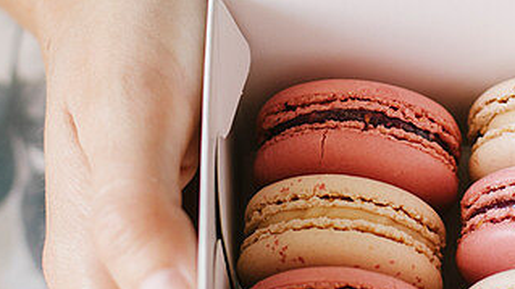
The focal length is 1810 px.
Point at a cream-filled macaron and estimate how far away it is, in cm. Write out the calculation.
Location: (343, 230)
Edge pixels: (244, 223), (443, 236)
Apparent span = √((443 - 244)² + (236 - 223)²) = 199 px
Actual span ≈ 4.5 cm
Distance = focal length × actual span / apparent span = 1810 × 4.5 / 199 = 40.9 cm
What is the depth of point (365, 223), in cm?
40.4
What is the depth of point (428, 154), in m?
0.42
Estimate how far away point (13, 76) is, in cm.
53.7
